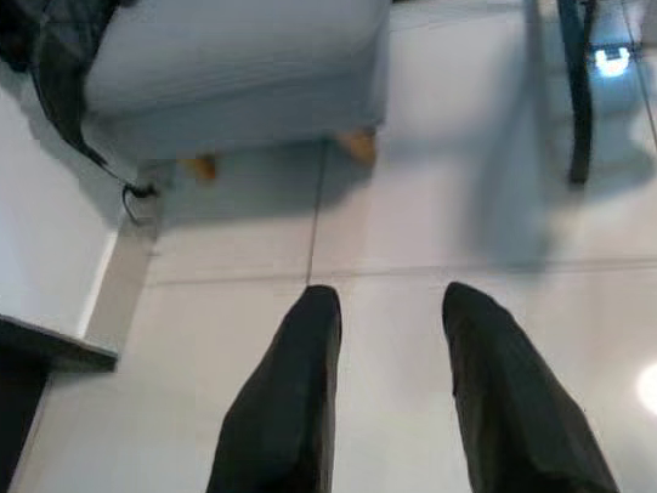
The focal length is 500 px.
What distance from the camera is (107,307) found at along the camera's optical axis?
0.884 m

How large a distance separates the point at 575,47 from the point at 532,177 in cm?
20.1

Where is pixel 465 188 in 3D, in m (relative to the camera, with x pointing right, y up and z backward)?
(0.229, 0.096, -0.813)

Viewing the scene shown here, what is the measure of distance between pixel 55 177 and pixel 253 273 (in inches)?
13.82

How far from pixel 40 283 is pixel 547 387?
0.861 m

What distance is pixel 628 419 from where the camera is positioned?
0.595 m

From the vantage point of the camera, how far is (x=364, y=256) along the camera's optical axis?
32.56 inches

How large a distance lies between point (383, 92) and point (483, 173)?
234 mm

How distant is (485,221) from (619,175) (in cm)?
21.0

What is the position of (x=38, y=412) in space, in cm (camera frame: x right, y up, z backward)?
(-51.6, -29.5, -91.7)

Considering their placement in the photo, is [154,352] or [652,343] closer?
[652,343]

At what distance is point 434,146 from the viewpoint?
2.840 feet

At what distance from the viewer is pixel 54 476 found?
847mm

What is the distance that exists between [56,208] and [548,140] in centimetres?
80.5

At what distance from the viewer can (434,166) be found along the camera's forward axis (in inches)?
33.43

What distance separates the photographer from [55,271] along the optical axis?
0.807 meters

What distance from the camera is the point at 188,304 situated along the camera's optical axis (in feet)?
2.977

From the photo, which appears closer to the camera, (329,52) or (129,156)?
(329,52)

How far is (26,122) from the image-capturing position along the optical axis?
773 millimetres

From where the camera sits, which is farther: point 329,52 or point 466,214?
point 466,214

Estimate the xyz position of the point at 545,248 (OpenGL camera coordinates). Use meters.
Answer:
(0.328, -0.003, -0.730)
